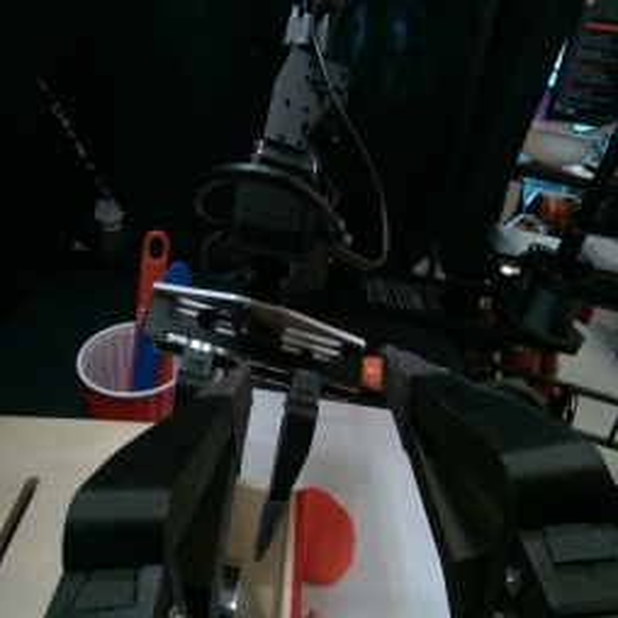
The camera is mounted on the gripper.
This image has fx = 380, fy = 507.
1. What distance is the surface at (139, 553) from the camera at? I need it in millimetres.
69 millimetres
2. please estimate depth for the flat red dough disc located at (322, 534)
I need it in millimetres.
326 millimetres
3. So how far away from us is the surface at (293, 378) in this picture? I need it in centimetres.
22.8 centimetres
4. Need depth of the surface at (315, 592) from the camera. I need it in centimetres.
29.6 centimetres
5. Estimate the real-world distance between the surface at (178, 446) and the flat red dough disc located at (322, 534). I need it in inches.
10.7 inches
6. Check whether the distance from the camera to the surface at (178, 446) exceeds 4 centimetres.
yep
